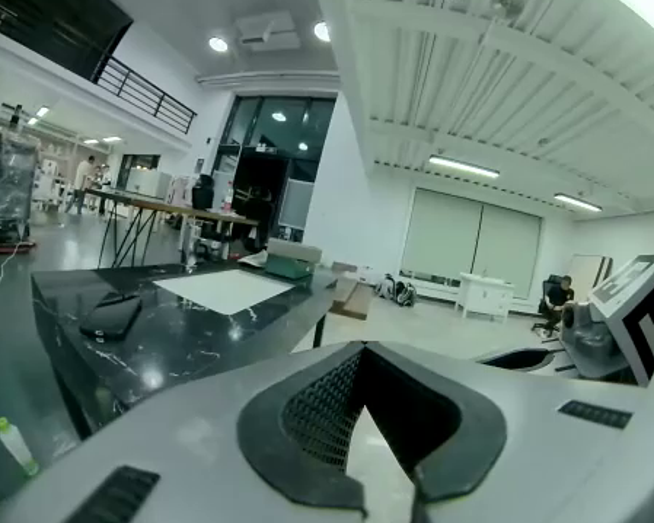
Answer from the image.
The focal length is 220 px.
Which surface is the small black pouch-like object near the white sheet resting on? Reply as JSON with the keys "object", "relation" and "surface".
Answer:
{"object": "black pouch-like object", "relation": "on", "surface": "black marble-patterned table"}
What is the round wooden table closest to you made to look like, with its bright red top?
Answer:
It isn't red or round; its top is black and marble-patterned, with straight edges.
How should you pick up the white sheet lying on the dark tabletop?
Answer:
Slide it gently to the table's edge and pinch the overhanging part so it doesn't crease.
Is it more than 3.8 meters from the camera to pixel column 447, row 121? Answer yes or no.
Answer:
No
